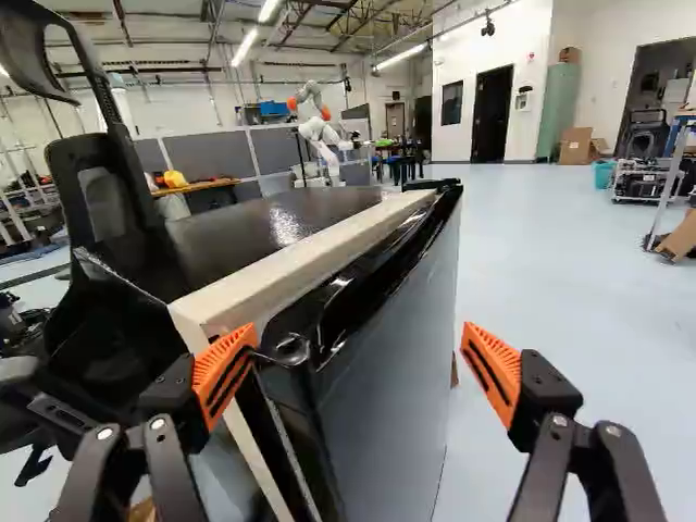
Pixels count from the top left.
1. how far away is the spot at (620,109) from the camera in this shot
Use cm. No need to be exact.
About 497 cm
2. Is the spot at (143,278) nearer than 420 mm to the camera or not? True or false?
True
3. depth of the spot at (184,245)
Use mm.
About 300 mm
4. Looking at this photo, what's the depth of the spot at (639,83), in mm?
About 4679 mm
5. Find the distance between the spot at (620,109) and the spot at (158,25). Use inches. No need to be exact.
About 365 in
